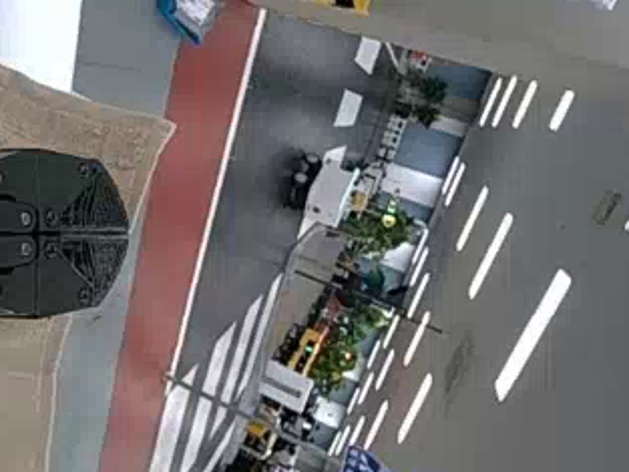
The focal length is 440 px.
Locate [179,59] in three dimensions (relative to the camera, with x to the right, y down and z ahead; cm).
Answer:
(-65.5, -85.8, 204.6)

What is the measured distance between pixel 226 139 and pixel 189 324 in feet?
5.262

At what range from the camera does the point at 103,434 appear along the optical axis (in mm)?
2741

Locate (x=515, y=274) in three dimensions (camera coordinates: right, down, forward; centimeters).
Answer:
(217.6, 41.8, 496.7)

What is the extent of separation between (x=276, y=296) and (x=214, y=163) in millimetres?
4101

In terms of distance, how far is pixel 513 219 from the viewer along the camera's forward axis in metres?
5.803

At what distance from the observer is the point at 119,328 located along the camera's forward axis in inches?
95.81

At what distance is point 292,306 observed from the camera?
8.638 meters

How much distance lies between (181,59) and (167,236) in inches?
41.57

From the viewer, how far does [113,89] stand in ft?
5.472

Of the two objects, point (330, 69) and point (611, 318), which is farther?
point (330, 69)

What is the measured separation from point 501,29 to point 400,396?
7710 millimetres

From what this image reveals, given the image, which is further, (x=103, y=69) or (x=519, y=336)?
(x=519, y=336)

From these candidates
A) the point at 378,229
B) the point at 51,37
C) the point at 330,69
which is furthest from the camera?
the point at 378,229

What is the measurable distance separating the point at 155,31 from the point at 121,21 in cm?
22.5

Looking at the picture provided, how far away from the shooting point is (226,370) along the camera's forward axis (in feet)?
17.727

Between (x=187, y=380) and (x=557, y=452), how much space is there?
3.004 metres

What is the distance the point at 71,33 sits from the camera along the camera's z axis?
0.426 metres

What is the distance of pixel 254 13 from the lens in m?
2.639

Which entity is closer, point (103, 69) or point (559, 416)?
point (103, 69)

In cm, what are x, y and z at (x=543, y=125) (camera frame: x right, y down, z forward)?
(307.9, -150.0, 616.5)

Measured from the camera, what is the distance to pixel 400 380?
890.3 centimetres

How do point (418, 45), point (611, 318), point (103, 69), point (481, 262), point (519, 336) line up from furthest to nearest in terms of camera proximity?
point (481, 262)
point (519, 336)
point (611, 318)
point (418, 45)
point (103, 69)
